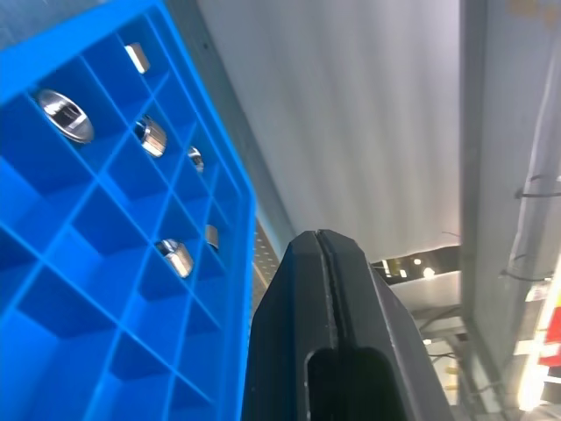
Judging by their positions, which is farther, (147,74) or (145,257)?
(147,74)

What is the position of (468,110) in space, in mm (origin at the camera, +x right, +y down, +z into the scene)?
(368, -203, 672)

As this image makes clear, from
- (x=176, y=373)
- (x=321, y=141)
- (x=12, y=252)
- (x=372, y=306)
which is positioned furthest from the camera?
(x=321, y=141)

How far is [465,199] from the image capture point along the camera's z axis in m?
0.787

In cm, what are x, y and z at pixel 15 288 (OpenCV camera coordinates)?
(-9.8, 2.8, 12.4)

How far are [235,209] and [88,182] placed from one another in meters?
0.211

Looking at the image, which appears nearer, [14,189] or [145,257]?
[14,189]

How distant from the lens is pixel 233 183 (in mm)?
382

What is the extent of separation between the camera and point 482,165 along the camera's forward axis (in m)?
0.697

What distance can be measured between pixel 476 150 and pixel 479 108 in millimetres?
92

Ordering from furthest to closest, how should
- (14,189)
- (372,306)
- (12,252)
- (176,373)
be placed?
(176,373)
(14,189)
(12,252)
(372,306)

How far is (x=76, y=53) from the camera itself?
0.539 feet

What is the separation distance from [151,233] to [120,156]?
5.7 centimetres

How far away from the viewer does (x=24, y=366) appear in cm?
14.5

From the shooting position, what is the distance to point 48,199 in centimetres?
17.1

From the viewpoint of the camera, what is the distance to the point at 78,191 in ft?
0.560

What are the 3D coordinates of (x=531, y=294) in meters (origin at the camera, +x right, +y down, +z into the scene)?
(0.416, 0.135, 0.565)

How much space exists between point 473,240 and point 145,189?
0.810m

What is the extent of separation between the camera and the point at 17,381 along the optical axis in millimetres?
141

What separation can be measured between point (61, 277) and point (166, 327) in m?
0.095

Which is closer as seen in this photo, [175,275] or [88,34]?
[88,34]

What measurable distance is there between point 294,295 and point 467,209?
843 millimetres

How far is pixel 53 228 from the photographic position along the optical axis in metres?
0.150
